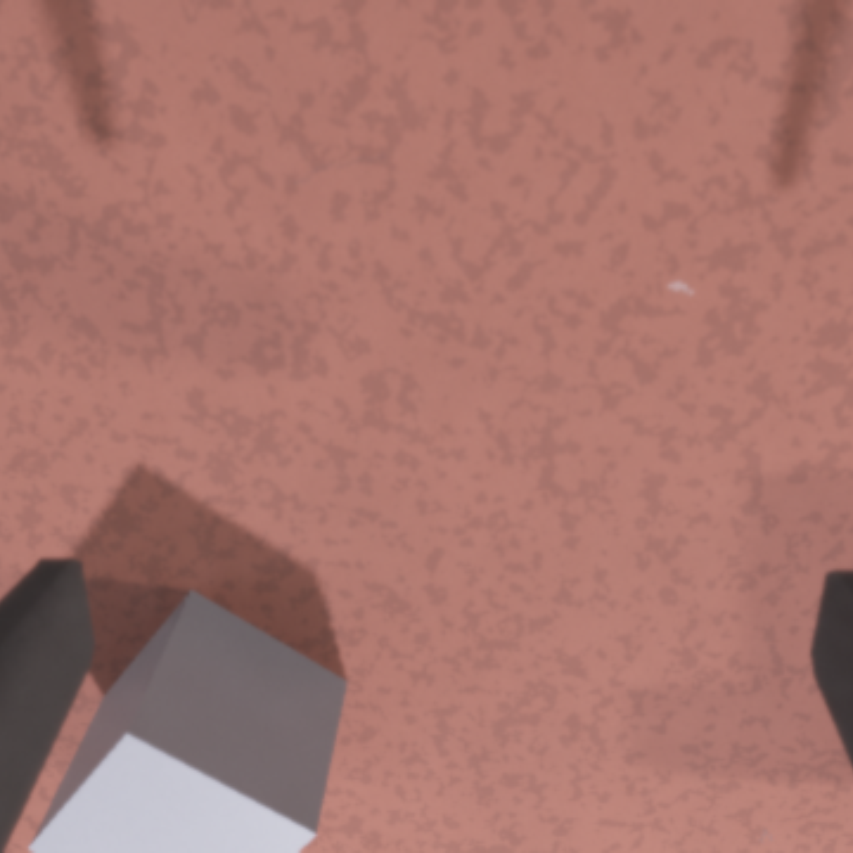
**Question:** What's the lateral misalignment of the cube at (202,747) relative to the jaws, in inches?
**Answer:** 1.3 in left.

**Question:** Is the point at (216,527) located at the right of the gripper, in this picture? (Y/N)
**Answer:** N.

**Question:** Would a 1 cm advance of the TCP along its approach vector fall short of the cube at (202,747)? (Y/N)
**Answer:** Y.

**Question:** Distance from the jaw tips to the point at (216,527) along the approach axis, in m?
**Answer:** 0.046 m.

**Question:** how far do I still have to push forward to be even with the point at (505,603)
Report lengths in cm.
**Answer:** 4.5 cm.

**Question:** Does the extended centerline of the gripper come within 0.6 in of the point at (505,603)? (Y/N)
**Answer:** N.

